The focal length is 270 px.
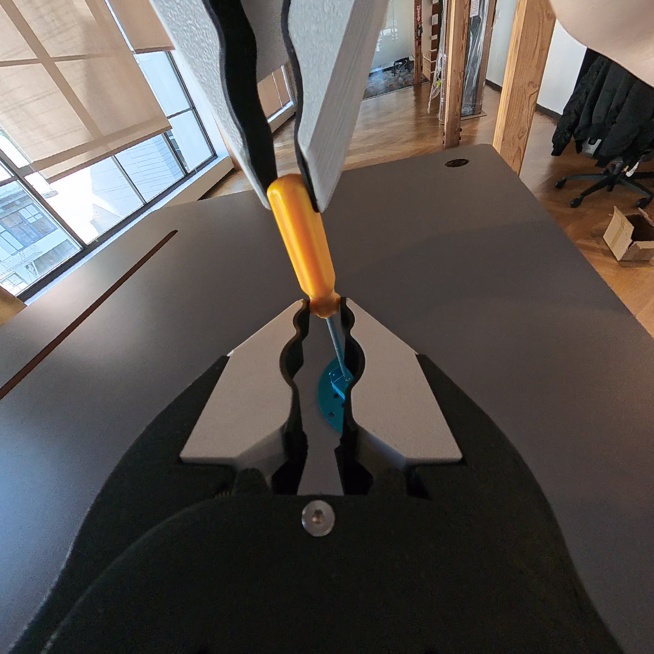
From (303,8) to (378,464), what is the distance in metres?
0.113

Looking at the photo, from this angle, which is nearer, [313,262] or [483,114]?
[313,262]

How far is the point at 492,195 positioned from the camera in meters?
0.354

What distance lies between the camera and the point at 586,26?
182 millimetres

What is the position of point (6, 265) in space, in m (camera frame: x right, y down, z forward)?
(-3.199, -0.617, 2.737)

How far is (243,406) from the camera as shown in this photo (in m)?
0.077

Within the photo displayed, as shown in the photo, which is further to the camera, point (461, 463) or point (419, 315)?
point (419, 315)

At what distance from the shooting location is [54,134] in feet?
9.772

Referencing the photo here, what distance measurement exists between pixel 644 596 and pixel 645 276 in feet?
7.794

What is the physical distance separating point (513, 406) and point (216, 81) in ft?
0.701

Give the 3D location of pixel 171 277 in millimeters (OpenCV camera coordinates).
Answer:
(-232, -74, 411)

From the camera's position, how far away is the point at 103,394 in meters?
0.266

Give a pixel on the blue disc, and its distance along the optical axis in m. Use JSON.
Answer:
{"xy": [330, 400], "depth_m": 0.202}

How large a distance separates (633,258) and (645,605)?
2.471 meters

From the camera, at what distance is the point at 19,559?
176 millimetres

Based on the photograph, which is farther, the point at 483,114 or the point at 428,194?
the point at 483,114

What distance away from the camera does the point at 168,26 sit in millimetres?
80

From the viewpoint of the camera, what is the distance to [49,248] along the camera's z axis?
3.044 m
